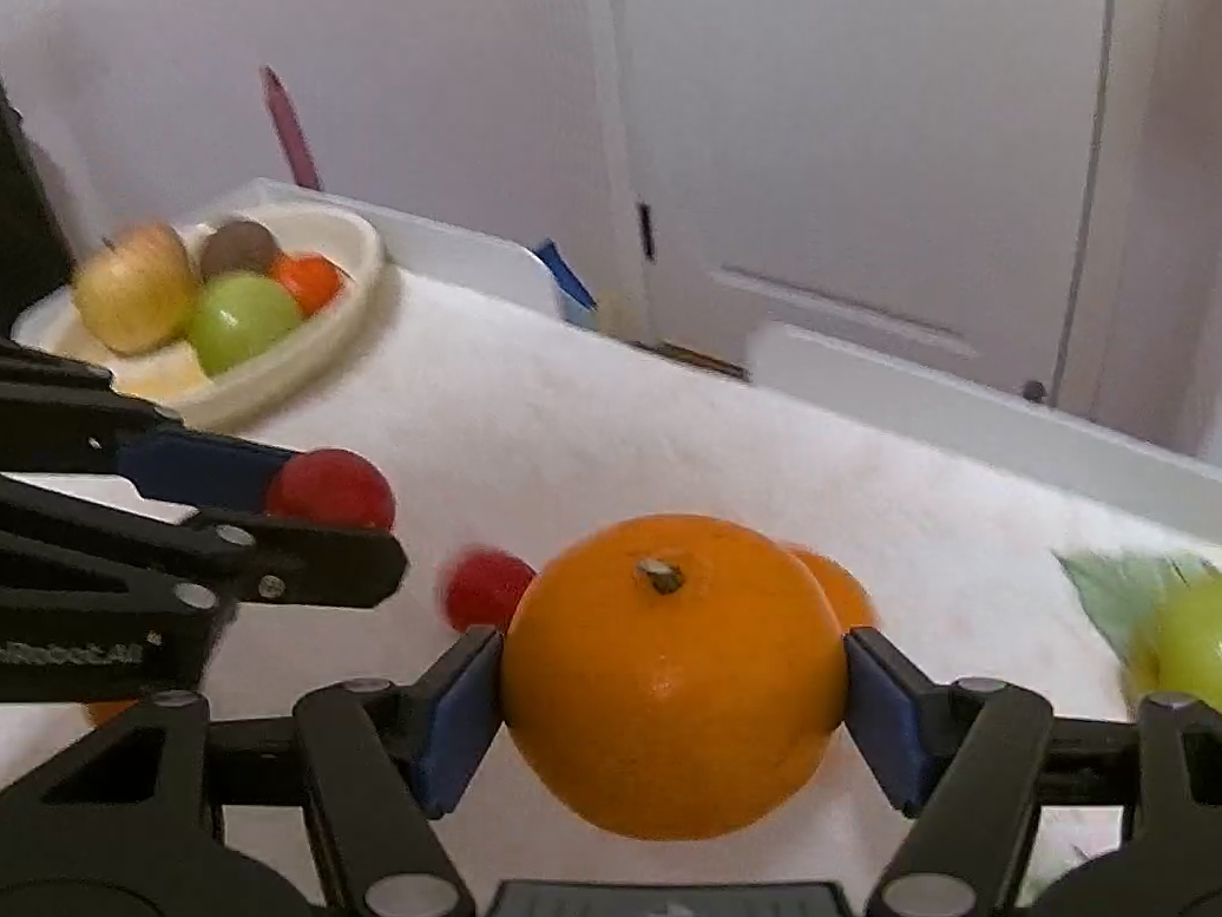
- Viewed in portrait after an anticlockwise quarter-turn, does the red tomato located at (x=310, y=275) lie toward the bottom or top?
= bottom
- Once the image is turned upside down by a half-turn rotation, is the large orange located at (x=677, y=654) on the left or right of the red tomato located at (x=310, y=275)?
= left
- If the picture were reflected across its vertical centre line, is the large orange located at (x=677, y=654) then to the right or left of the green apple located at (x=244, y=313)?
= left
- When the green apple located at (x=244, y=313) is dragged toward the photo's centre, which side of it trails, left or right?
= left
